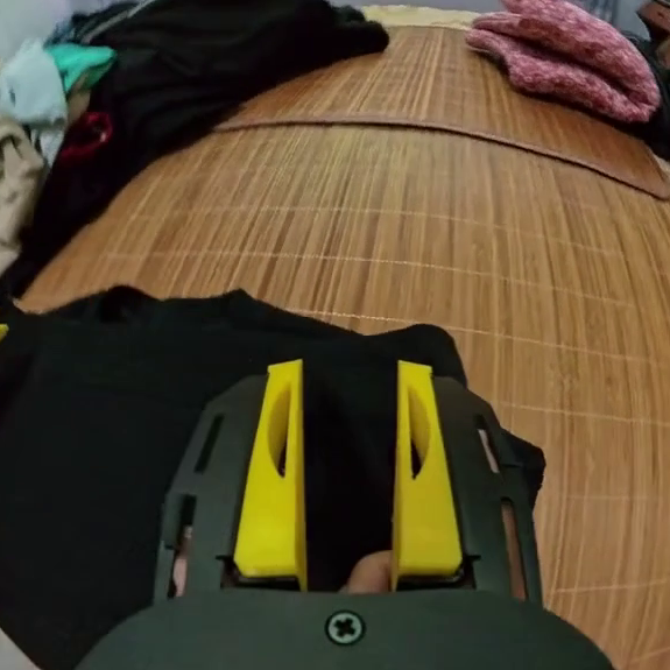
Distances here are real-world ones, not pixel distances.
Q: Between point x=221, y=621 and point x=429, y=296, what's the distance? Round it.
A: around 26 cm
Q: Between point x=273, y=178 and point x=407, y=651, what's the distance? Round it.
A: around 41 cm
Q: Between point x=352, y=282 and point x=523, y=133, what's the distance? Round it.
A: around 35 cm
Q: How far from the camera would you say point x=273, y=178 is? Round it.
A: around 36 cm
Q: What's the distance from my viewpoint to point x=523, y=133? Round it.
A: around 36 cm
Q: Seen from the camera, which is farther off, point x=221, y=181 or point x=352, y=282?
A: point x=221, y=181
